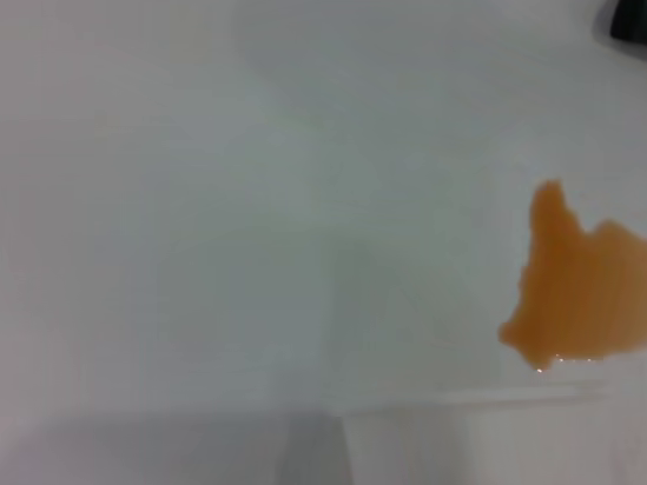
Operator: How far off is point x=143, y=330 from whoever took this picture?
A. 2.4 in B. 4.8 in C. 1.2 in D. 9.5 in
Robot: D.
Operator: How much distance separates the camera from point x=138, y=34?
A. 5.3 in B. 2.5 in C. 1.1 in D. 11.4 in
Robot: D.
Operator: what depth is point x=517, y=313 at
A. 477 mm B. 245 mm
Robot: B.
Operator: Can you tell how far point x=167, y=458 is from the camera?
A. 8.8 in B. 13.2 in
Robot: A.
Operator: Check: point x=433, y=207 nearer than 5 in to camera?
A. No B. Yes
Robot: A.
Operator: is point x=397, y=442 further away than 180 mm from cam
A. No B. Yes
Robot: B.
